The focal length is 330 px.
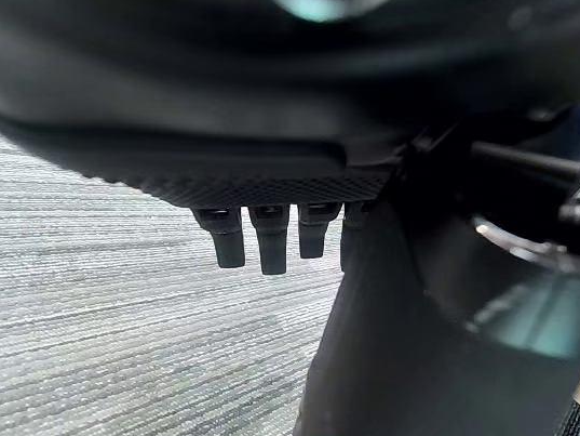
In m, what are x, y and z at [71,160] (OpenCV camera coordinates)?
(-0.043, -0.011, 0.065)

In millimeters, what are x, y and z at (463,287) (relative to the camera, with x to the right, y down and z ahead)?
(28, 11, 52)

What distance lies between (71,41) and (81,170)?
0.094 ft

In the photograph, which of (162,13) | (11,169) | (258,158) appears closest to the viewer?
(162,13)

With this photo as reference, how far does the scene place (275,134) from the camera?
2.42 inches

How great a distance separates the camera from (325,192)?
81 millimetres

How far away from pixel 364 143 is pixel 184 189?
0.045m

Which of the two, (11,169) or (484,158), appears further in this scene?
(11,169)

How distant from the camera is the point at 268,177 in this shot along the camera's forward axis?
73mm

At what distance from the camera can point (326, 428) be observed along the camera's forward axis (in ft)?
0.232

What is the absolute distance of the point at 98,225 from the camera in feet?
0.964

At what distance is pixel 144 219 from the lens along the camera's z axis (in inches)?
12.77

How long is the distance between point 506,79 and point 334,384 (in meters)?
0.065

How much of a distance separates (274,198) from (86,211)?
0.280m

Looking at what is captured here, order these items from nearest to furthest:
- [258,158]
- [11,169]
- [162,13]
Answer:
[162,13]
[258,158]
[11,169]

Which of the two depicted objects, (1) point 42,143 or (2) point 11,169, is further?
(2) point 11,169

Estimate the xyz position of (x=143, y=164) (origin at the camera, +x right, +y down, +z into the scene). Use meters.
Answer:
(-0.030, -0.011, 0.067)

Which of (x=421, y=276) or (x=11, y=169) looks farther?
(x=11, y=169)

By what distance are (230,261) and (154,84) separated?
162mm

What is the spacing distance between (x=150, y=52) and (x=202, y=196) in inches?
1.66

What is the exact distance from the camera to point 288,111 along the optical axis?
0.189ft

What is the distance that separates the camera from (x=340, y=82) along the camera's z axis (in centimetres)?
5.4

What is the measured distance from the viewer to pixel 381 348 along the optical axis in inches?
2.32
